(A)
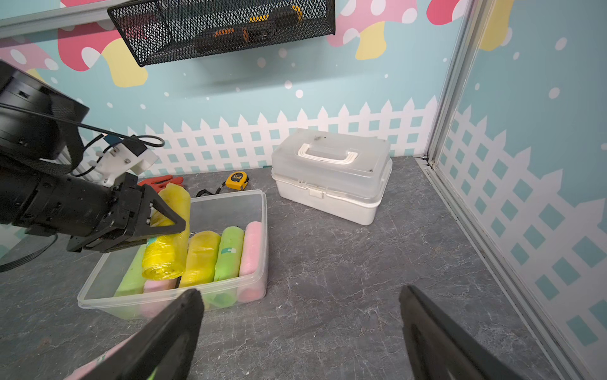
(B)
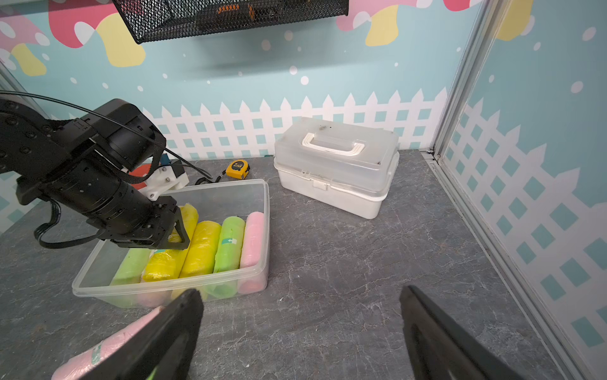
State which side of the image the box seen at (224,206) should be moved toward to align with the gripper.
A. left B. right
B.

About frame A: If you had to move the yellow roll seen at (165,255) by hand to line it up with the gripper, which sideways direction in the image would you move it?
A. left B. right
B.

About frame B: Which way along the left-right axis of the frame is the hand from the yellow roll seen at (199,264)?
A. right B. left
A.

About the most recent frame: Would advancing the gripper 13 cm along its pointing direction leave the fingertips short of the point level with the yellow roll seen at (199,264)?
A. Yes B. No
A.

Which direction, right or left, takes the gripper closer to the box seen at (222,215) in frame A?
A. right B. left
B.

